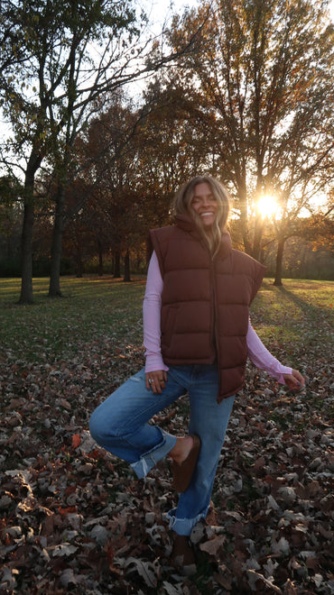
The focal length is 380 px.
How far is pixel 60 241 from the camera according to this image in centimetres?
2179

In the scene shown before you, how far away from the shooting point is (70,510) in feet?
11.4

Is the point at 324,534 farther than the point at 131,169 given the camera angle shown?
No

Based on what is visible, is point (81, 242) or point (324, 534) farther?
point (81, 242)

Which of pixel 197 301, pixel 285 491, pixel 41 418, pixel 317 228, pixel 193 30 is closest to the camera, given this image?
pixel 197 301

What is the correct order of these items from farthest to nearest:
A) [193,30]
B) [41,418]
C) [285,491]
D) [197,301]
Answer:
[193,30] > [41,418] > [285,491] > [197,301]

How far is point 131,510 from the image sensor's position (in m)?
3.56

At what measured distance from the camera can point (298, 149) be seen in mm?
22925

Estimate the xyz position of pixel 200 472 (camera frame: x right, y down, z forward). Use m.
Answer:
(0.25, 1.28, 2.78)

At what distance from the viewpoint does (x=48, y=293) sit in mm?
23271

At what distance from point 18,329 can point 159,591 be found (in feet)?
34.3

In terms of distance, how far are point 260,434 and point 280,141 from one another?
21.1 metres

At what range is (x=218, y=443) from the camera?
276 cm

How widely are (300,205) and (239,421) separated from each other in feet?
79.9

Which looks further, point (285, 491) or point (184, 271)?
point (285, 491)

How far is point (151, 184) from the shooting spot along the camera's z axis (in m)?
31.1

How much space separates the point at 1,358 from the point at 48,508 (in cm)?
583

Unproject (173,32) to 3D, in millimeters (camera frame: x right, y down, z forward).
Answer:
(316, -12528, 17881)

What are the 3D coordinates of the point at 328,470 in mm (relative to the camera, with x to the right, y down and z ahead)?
(1817, 1950, 4307)

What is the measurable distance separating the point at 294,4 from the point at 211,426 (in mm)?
25220

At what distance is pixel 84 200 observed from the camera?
2035 centimetres

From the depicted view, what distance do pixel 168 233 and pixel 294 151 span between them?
23.2 m

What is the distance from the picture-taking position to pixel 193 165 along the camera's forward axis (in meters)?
28.0
